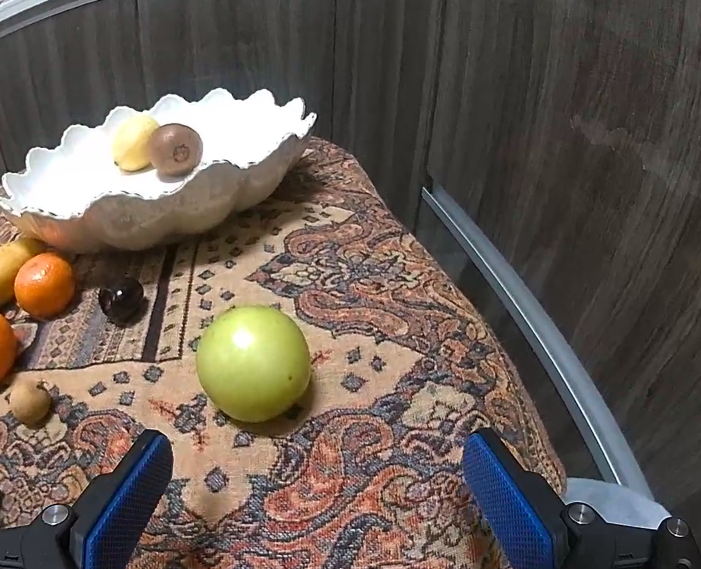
(1) Does the spot at [189, 540] lie farther from the camera than the spot at [526, 376]?
Solution: no
(2) Could you estimate how far the spot at [193, 562] is from the camera? Reply in plain English.
Solution: Estimated at 0.11 metres.
(3) Determine whether the spot at [37, 337] is positioned at a distance of less than 0.36 metres from the camera.
Solution: yes
(4) Which one is closer up, the spot at [133, 338] or the spot at [265, 25]? Reply in plain English.
Solution: It looks like the spot at [133, 338] is nearer.
(5) Find the depth of the spot at [301, 482]. Reply in plain English.
Solution: Approximately 0.14 metres.
